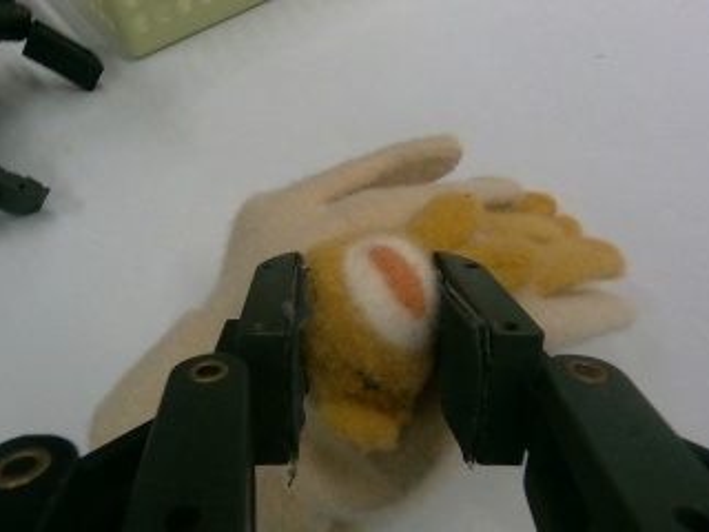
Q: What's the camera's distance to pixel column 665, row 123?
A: approximately 26.3 cm
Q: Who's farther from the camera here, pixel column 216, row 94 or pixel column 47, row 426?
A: pixel column 216, row 94
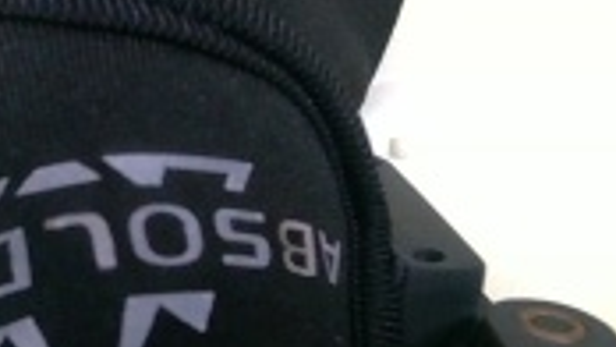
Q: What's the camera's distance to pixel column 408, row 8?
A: approximately 15.9 cm
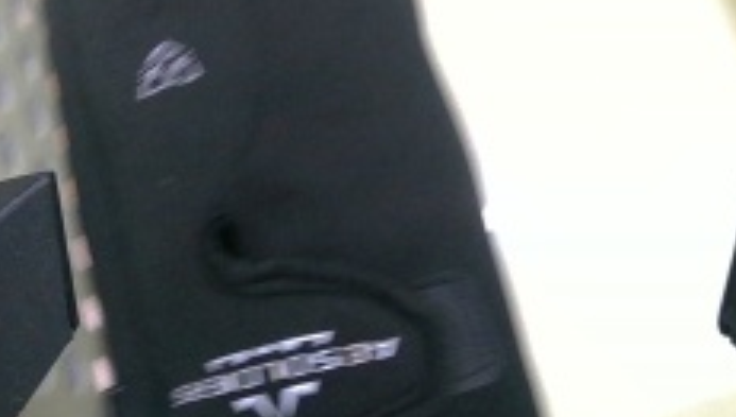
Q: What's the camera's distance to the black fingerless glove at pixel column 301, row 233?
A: approximately 15.5 cm
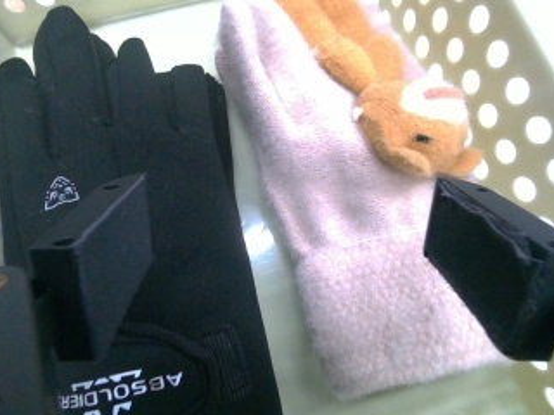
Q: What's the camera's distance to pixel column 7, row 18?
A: approximately 18.7 cm
